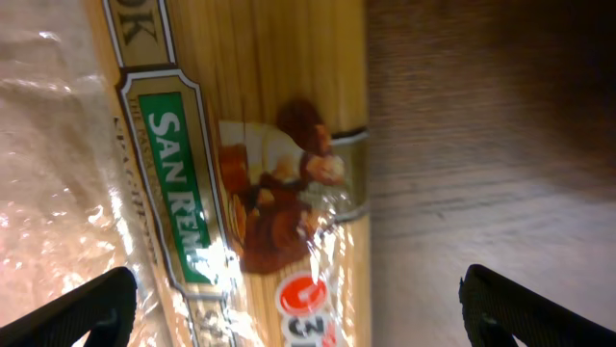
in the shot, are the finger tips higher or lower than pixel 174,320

Higher.

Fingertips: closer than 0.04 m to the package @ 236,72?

No.

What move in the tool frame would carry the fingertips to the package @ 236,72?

Left 0.020 m, up 0.059 m and forward 0.021 m.

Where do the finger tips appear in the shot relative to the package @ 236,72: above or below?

Below.

